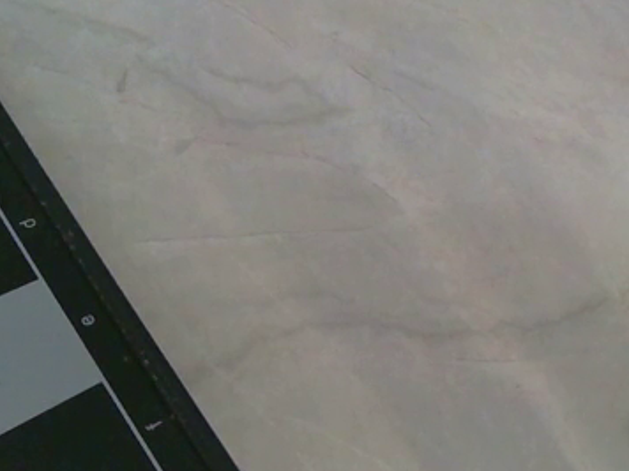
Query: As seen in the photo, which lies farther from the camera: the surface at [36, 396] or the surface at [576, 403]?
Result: surface at [576, 403]
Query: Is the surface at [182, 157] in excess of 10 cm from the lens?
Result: yes
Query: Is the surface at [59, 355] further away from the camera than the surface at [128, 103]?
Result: no
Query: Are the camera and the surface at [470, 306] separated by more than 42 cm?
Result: no
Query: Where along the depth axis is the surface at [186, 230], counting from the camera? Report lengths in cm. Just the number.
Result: 29.2
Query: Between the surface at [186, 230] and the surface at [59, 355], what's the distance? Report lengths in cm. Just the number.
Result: 9.2
